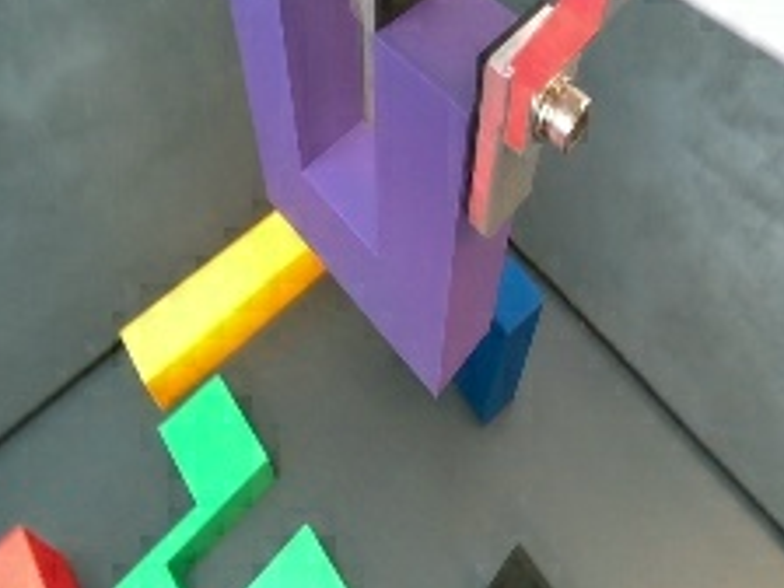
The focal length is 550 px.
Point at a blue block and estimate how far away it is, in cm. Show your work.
Pixel: (491, 379)
Edge pixels: (474, 411), (531, 279)
Apparent span = √((531 - 474)² + (411 - 279)²) = 144 px
Actual span ≈ 9.6 cm
Depth = focal length · actual span / apparent span = 550 · 9.6 / 144 = 36.7 cm
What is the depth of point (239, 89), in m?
0.442
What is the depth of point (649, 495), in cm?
37.5
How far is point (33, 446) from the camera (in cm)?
37.7
